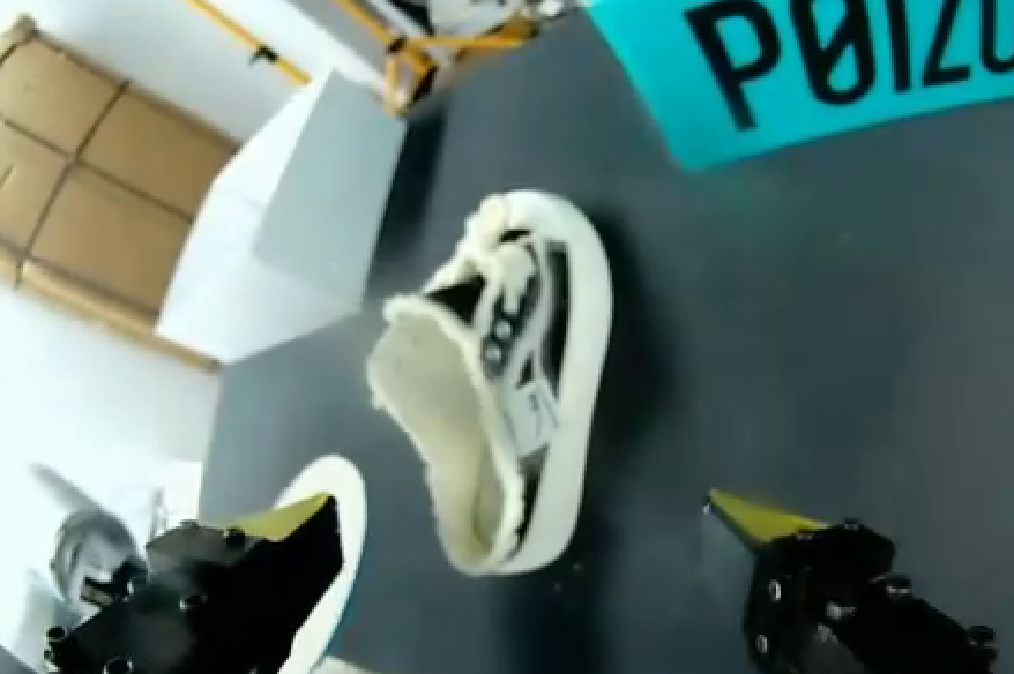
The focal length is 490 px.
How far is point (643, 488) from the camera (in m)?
0.27
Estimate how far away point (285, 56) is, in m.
1.86
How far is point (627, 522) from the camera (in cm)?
26.3
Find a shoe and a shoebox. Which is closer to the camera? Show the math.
Shoe: at (488, 375), depth ≈ 24.4 cm
Shoebox: at (869, 17), depth ≈ 17.8 cm
Depths: 17.8 < 24.4
Closer: shoebox
